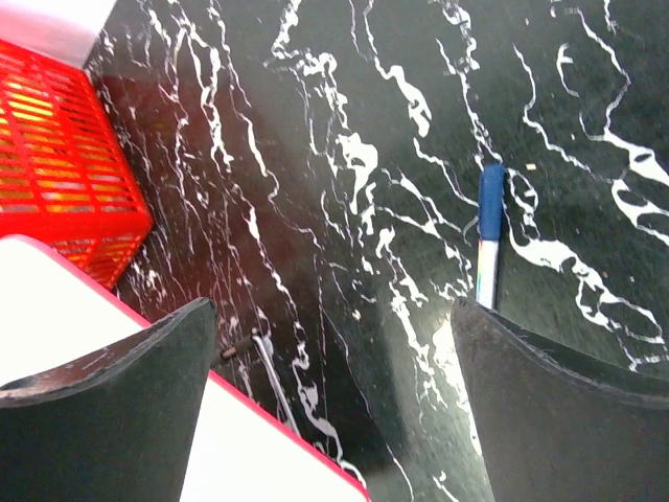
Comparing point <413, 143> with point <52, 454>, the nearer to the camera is point <52, 454>.
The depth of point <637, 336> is 20.6 centimeters.
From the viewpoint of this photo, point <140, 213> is 45.4 centimeters away.
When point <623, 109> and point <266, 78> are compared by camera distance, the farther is point <266, 78>.
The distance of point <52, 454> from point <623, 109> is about 25.5 centimeters.
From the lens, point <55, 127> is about 43.4 centimeters away.
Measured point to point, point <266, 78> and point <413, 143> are 15.5 centimeters apart.
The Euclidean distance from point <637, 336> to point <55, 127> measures 54.0 centimeters.
